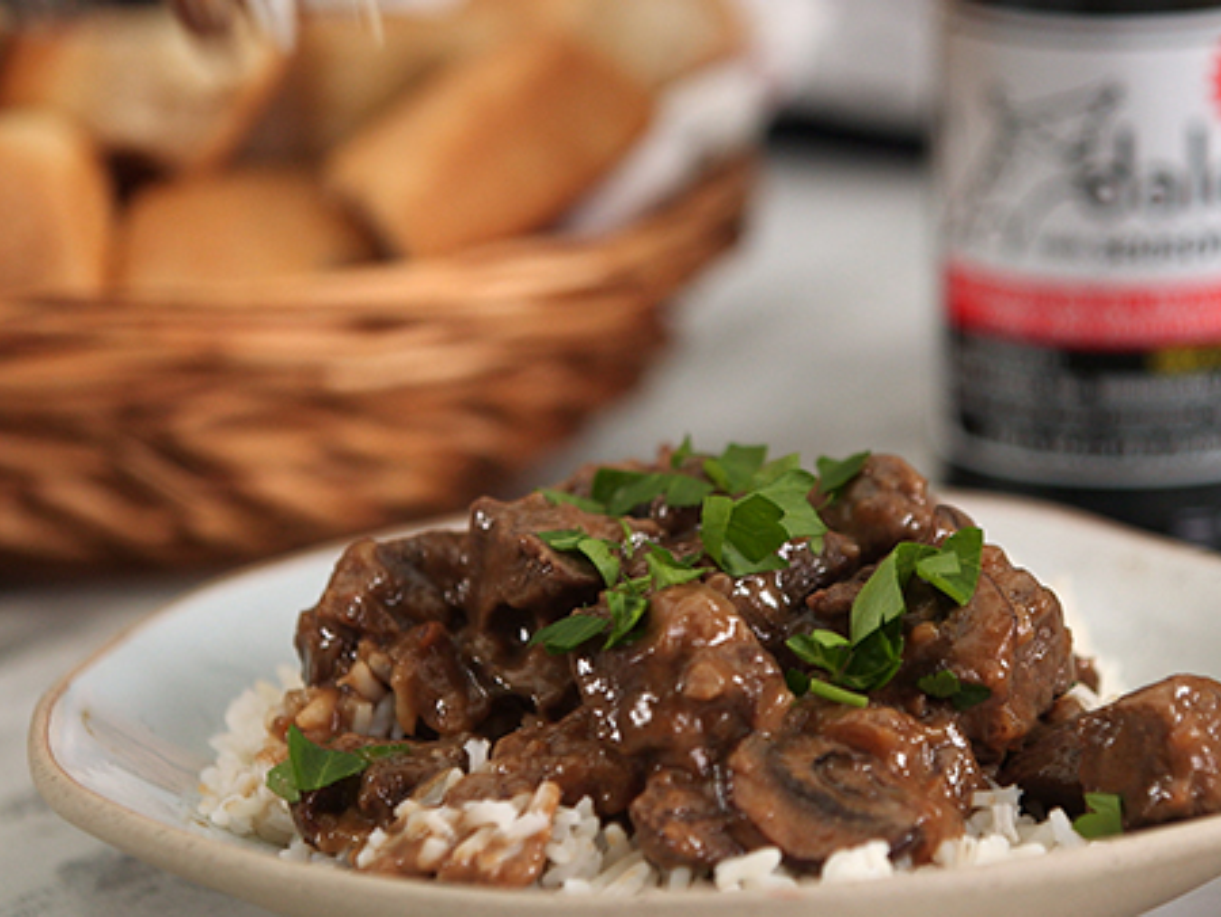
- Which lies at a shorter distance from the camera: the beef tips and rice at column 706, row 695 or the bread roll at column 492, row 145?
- the beef tips and rice
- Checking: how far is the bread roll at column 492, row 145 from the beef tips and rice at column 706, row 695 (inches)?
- 9.0 in
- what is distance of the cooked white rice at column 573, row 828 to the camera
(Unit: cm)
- 35.7 cm
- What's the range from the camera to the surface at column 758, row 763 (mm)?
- 354 mm
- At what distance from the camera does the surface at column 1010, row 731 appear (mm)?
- 371 mm
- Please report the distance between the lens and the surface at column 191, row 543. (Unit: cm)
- 53.9 cm
